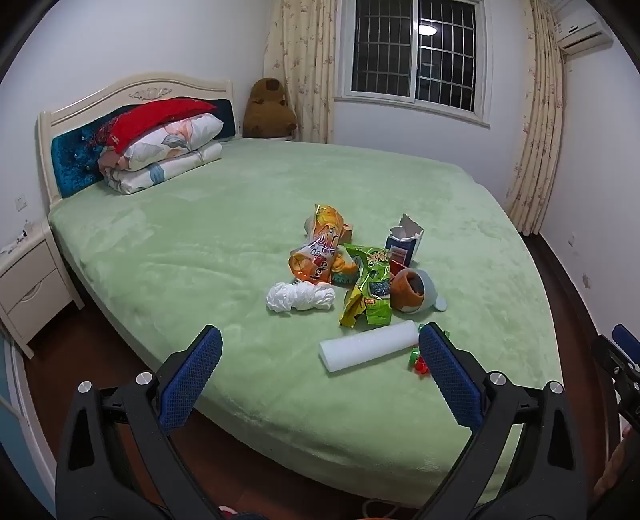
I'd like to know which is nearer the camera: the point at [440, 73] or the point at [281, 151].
the point at [281, 151]

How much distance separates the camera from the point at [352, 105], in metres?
2.07m

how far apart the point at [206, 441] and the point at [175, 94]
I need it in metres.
2.10m

